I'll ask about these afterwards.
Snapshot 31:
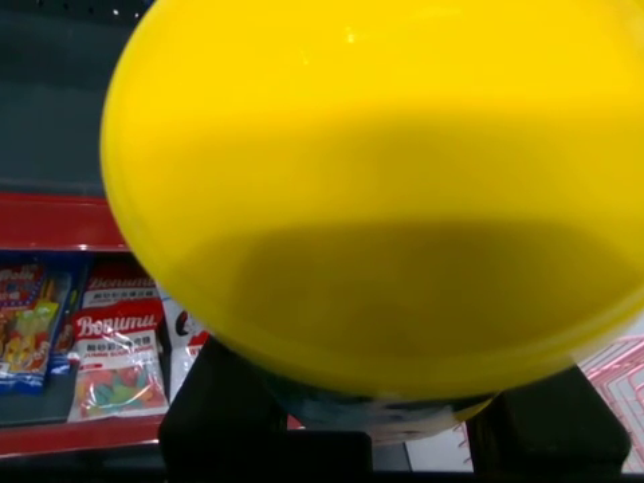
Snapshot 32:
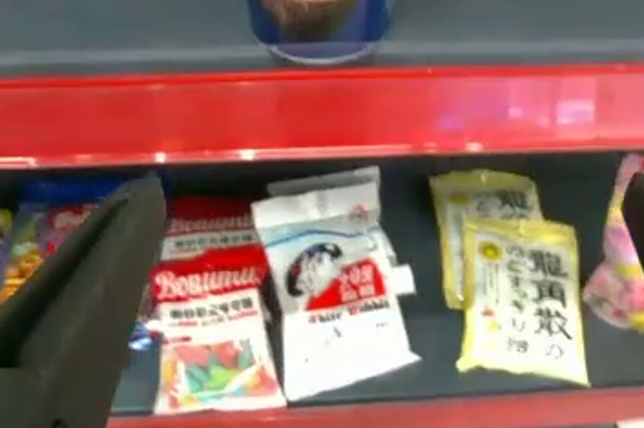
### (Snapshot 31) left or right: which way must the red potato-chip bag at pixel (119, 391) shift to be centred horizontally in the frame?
right

